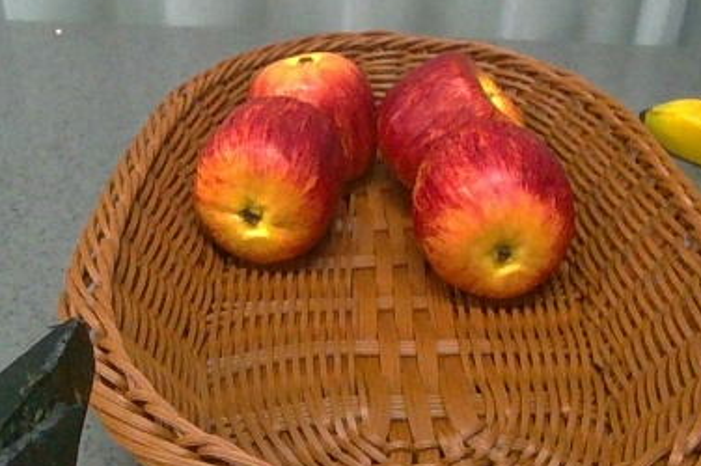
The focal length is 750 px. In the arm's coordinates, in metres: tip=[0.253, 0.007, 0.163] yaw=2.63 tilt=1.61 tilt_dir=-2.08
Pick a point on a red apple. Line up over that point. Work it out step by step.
Red apple: pixel (329, 81)
Going straight down, the gripper lands: below the image
Offset right in the image ≈ -0.007 m
Offset up in the image ≈ 0.261 m
Image right, in the arm's axes = (cos(yaw), sin(yaw)) = (cos(2.63), sin(2.63)) = (-0.872, 0.490)
Image up, in the arm's axes = (-sin(yaw), cos(yaw)) = (-0.490, -0.872)
Move = offset right · image right + offset up · image up = -0.007 · (-0.872, 0.490) + 0.261 · (-0.490, -0.872) = (-0.122, -0.231) m
Target = tip + move = (0.253, 0.007) + (-0.122, -0.231) = (0.131, -0.224) m
Distance to move = √((-0.122)² + (-0.231)²) = 0.261 m
Lined up before moving (within 0.02 m)? 0.261 ≥ 0.02, so no
